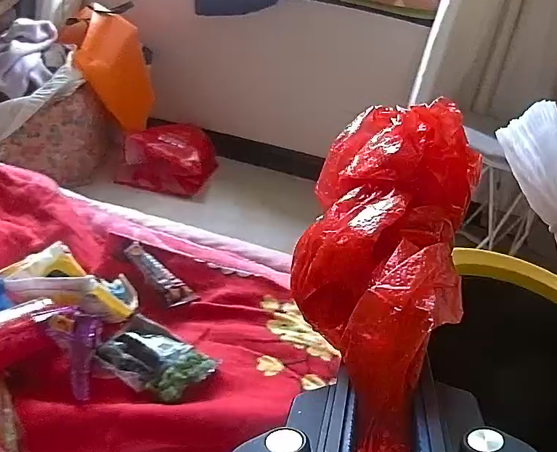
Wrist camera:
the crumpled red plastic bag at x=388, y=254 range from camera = 102 millimetres.
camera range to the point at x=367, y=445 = 96 millimetres.
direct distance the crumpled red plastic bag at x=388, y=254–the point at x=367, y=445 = 47 millimetres.
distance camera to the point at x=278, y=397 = 263 millimetres.
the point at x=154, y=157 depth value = 1430 millimetres.
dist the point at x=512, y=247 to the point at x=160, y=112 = 1337 millimetres.
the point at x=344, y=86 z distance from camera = 1416 millimetres.
